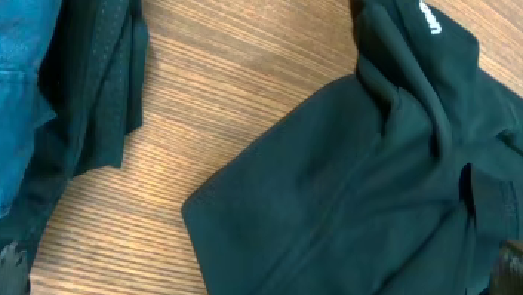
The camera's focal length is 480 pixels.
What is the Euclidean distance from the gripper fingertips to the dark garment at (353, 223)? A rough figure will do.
0.19 m
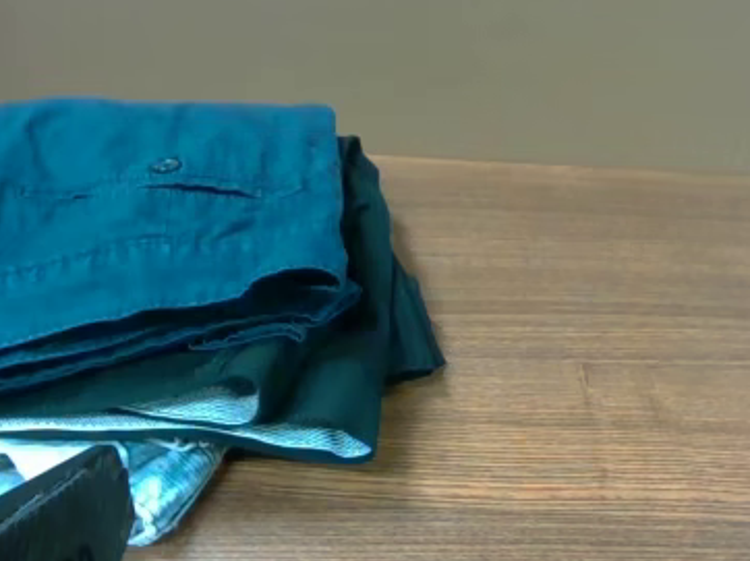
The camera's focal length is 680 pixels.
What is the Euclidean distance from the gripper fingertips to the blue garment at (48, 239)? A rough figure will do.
0.28 m
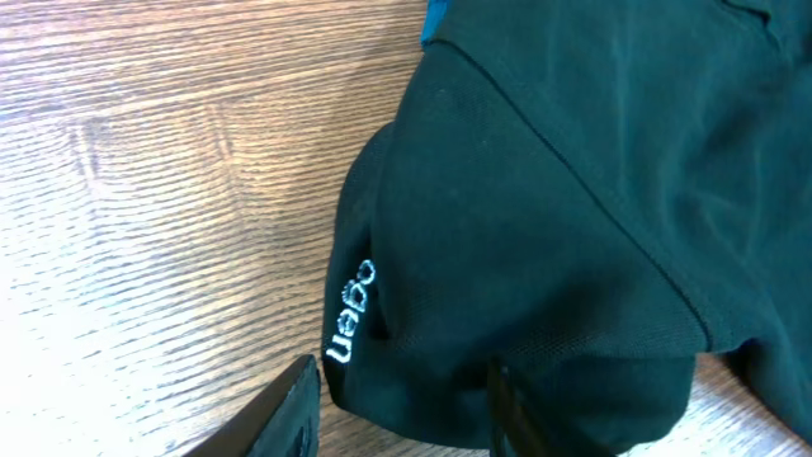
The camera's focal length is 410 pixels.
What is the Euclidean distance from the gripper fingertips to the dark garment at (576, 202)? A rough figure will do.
0.07 m
